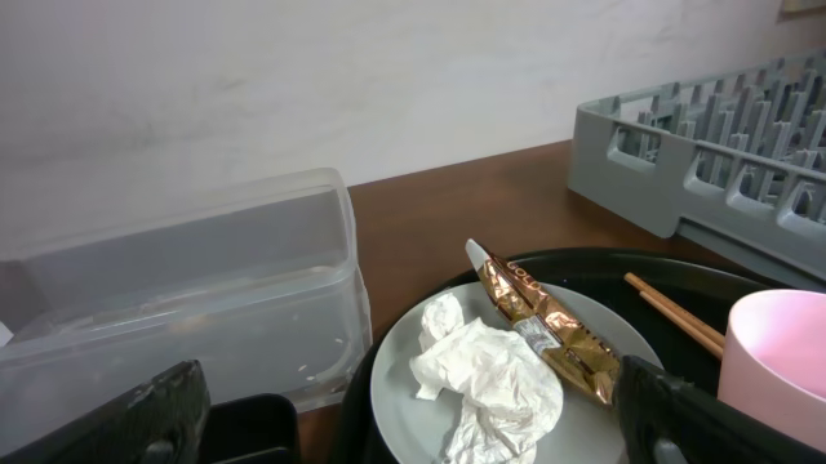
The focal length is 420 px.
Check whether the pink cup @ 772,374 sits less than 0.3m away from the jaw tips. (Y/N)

Y

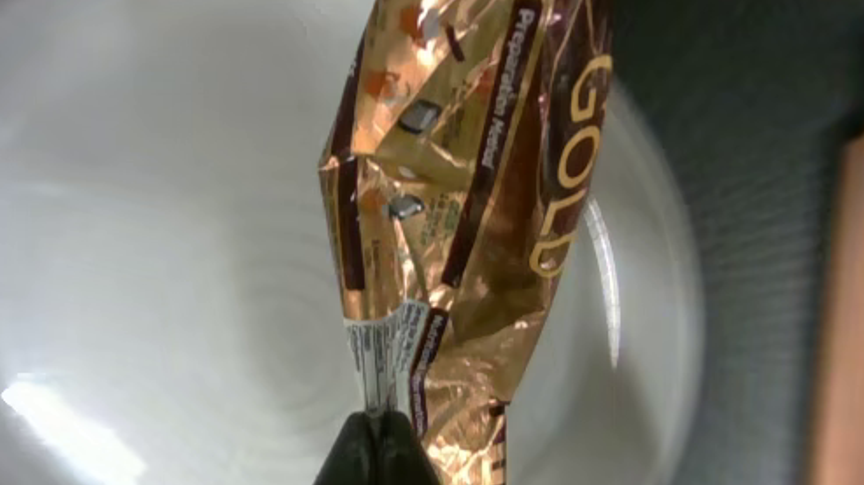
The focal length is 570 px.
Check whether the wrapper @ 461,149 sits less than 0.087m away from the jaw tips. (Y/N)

Y

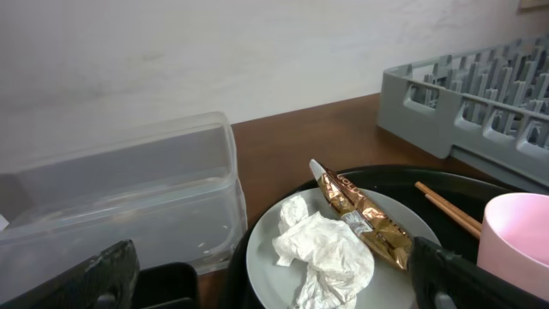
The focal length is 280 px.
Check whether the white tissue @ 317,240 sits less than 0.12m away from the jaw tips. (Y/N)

N

